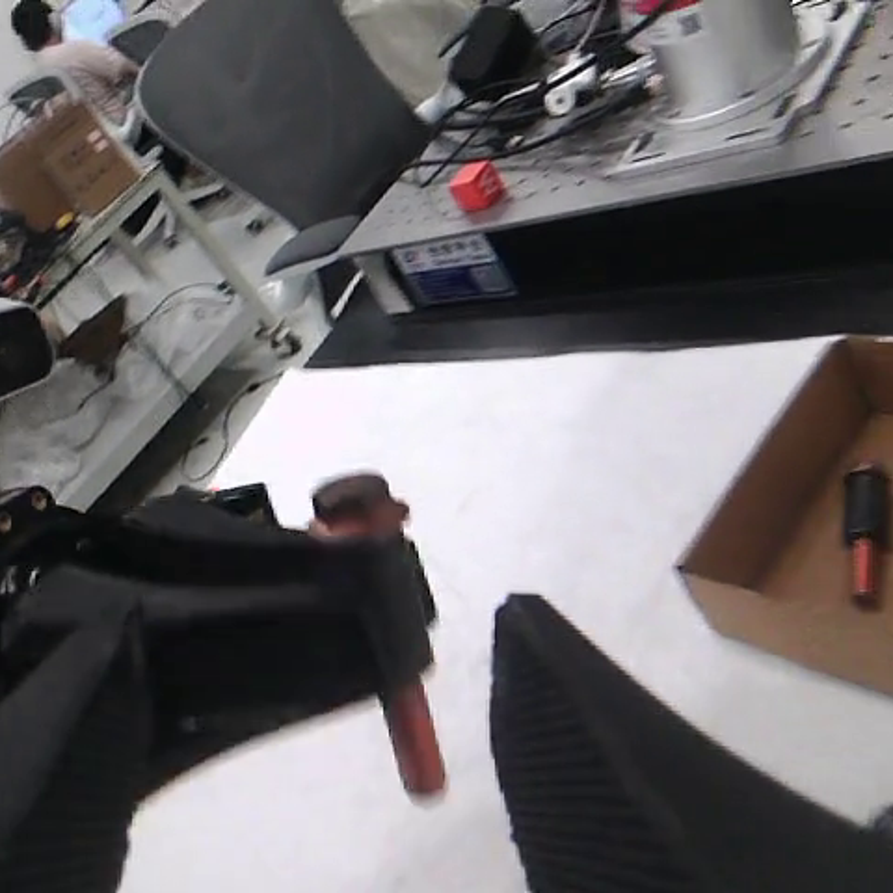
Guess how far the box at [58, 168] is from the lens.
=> 2.342 m
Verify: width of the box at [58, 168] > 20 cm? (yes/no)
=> Yes
